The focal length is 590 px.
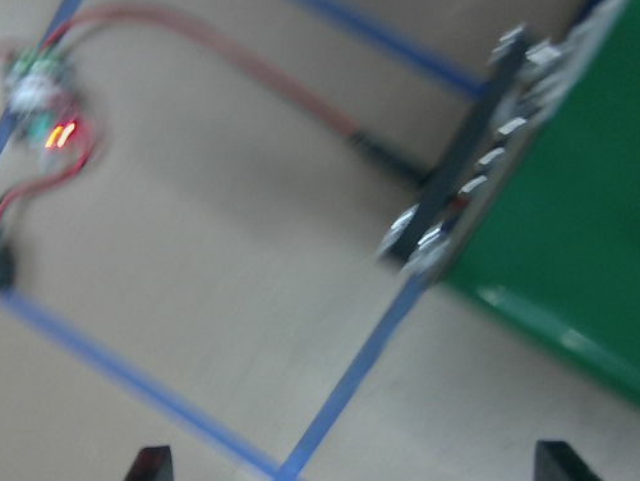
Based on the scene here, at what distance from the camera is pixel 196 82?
12.64 inches

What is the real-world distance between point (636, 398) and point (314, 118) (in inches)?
7.74

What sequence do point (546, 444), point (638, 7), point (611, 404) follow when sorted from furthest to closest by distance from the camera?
point (611, 404), point (638, 7), point (546, 444)

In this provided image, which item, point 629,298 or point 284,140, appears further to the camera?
point 284,140

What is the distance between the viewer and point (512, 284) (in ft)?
0.781

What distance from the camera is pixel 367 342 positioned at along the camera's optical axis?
1.044 ft

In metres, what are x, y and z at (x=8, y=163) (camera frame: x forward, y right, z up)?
(0.335, -0.179, 0.044)

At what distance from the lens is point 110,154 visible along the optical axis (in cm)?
32.8

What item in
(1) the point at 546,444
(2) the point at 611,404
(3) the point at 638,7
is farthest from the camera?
(2) the point at 611,404

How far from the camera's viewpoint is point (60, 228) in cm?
33.3

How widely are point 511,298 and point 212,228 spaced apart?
0.533 ft

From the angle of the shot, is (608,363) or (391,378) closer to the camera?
(608,363)

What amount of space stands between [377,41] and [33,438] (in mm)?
296

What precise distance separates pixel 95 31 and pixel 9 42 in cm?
5.2

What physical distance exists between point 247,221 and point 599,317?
0.581 feet

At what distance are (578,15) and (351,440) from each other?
248 mm

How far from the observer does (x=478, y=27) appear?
305mm

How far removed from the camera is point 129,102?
0.325 metres

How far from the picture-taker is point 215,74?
0.320 m

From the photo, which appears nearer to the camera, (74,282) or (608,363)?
(608,363)

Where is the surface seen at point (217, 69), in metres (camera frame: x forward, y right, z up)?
(0.319, -0.055, 0.092)

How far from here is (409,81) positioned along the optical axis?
0.309 meters

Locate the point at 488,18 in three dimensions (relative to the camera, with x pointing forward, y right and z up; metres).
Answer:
(0.304, 0.085, 0.112)
